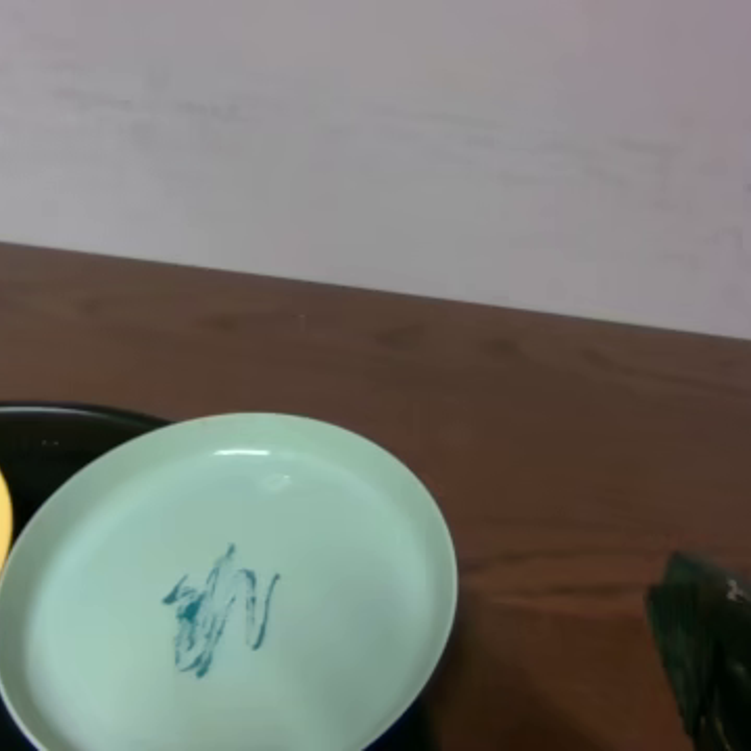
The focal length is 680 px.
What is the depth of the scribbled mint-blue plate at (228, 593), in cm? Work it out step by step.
Physical size ≈ 17.6 cm
Edges: (1, 582), (455, 582)
Size in the image = 455 − 1 = 454 px
Distance from the camera = focal length × physical size ÷ size in the image = 680 × 17.6 ÷ 454 = 26.4 cm
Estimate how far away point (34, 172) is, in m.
0.593
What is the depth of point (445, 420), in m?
0.446
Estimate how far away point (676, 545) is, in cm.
36.4
